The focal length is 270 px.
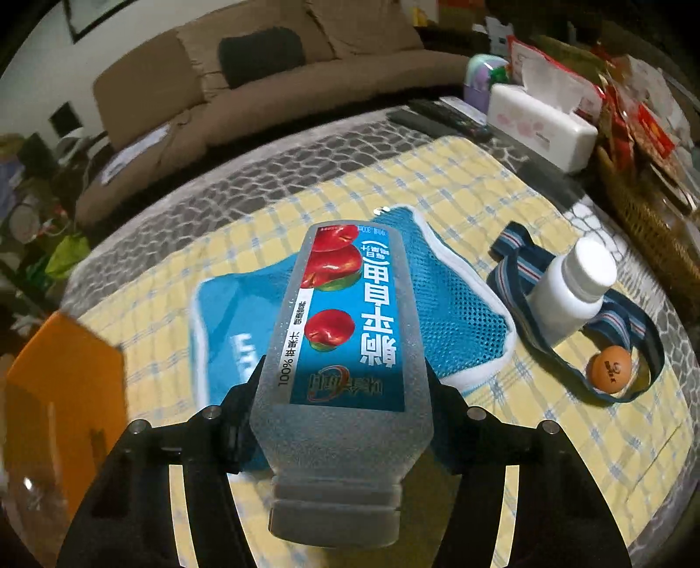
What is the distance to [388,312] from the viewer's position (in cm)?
10.2

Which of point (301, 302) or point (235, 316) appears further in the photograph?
point (235, 316)

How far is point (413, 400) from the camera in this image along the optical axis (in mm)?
77

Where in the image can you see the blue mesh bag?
[460, 323]

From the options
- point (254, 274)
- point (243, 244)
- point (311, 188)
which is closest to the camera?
point (254, 274)

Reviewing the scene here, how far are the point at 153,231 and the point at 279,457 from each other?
1.330 feet

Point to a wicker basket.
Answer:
[643,210]

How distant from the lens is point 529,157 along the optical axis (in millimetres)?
283

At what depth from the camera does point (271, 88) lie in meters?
0.72

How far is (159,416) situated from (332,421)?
0.660ft

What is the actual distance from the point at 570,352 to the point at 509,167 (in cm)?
25.6

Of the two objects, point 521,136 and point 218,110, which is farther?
point 218,110

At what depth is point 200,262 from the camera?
10.44 inches

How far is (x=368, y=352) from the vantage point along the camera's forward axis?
3.46 inches

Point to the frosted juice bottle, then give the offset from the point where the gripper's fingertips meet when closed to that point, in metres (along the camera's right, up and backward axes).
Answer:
(346, 345), offset (0.000, 0.017, 0.039)

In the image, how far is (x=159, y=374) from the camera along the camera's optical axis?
0.20 metres

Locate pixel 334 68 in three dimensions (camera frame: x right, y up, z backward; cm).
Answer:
(-3.8, 86.3, -78.8)

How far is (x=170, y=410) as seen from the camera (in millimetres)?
177

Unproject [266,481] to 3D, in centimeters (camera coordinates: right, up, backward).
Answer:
(-5.3, -13.0, -14.3)

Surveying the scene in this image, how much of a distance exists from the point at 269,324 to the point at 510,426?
16.5 cm

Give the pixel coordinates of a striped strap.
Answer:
(630, 332)
